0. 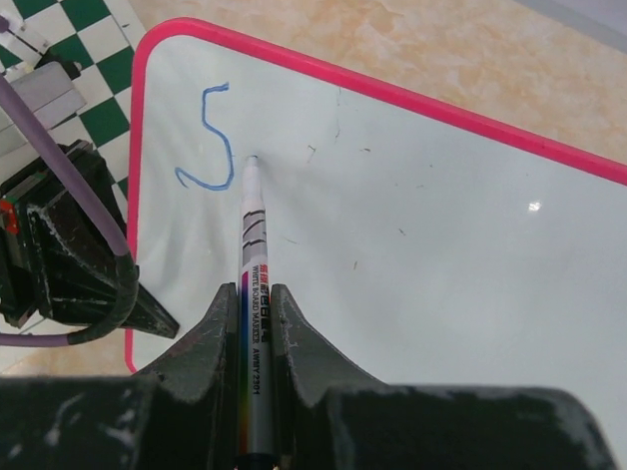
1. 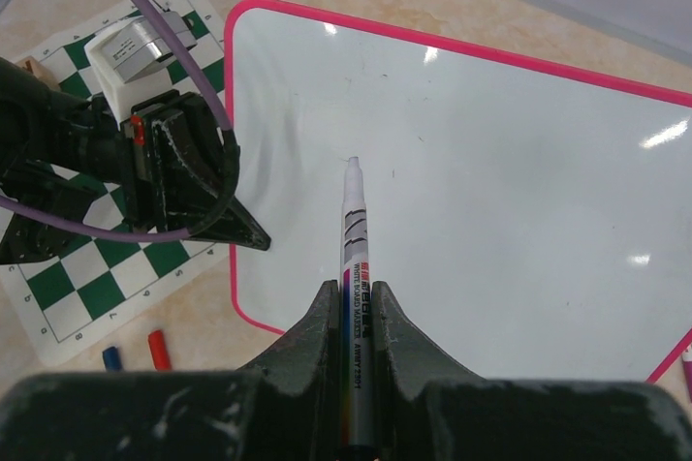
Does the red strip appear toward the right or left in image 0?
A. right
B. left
B. left
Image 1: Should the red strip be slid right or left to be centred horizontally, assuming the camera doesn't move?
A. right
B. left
B. left
